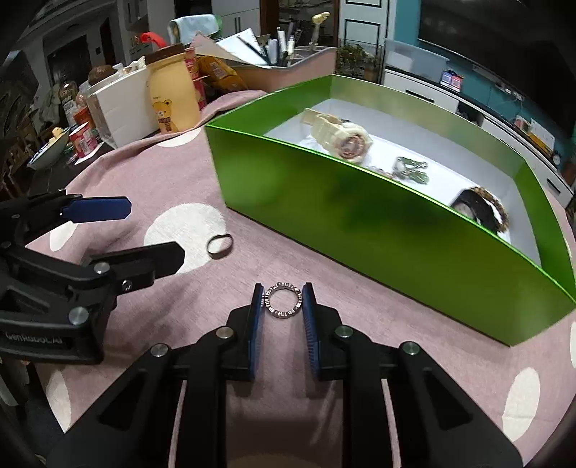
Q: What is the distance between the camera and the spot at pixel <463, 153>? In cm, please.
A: about 19.0 centimeters
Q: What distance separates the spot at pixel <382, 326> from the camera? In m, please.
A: about 0.115 meters
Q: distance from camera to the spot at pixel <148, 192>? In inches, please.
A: about 7.7 inches
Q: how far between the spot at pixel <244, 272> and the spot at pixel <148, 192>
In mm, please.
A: about 144 millimeters
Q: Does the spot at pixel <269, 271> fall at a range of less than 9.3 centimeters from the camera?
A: no
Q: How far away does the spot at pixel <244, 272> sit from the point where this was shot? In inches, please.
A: about 5.5 inches
